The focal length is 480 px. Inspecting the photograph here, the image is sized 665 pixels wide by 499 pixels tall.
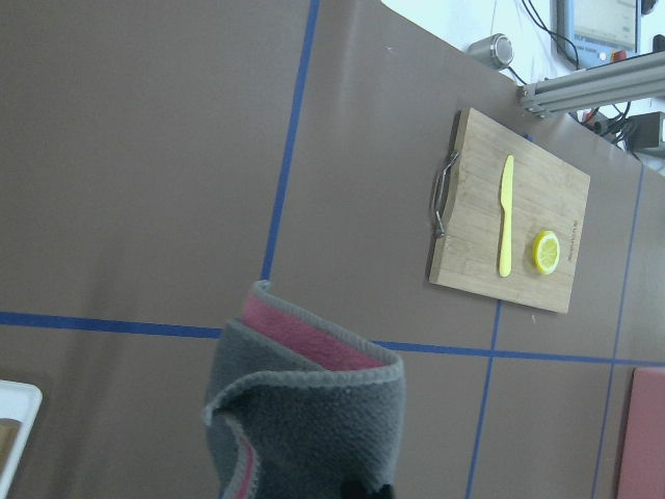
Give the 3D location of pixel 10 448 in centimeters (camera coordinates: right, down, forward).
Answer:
(-25.3, 15.4, 37.7)

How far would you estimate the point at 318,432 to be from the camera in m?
0.153

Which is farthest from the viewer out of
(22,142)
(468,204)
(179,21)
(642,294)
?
(642,294)

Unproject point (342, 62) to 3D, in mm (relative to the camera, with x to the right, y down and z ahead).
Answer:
(10, -212, 540)

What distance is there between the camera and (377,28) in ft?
1.856

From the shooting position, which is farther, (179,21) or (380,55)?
(380,55)

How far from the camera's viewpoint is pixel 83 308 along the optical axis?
0.405m

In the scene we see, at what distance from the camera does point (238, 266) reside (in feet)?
1.585

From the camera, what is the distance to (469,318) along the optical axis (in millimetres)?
693

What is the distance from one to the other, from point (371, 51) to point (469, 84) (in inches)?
6.78

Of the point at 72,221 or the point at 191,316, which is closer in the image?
the point at 72,221

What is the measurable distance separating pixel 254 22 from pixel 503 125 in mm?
402

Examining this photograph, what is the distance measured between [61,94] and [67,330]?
192 millimetres

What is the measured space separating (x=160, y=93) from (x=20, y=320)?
22.3 centimetres

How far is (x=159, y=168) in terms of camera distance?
43.4 centimetres

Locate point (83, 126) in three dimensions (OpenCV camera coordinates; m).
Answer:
(-0.205, -0.104, 0.397)

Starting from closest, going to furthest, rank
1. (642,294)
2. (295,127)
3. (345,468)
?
(345,468)
(295,127)
(642,294)

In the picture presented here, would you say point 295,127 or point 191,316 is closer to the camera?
point 191,316

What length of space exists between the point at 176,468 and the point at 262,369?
35.6 cm

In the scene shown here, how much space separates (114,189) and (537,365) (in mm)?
695

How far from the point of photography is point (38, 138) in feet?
1.246

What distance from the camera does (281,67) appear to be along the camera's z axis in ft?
1.633

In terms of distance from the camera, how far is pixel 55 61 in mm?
383
